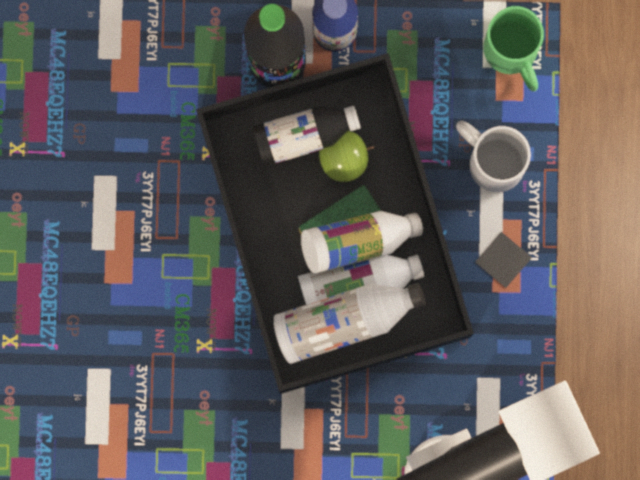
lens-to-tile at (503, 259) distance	3.3m
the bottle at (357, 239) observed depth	3.2m
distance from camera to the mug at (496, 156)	3.4m
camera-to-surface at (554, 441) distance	2.8m
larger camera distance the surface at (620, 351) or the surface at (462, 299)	The surface at (620, 351)
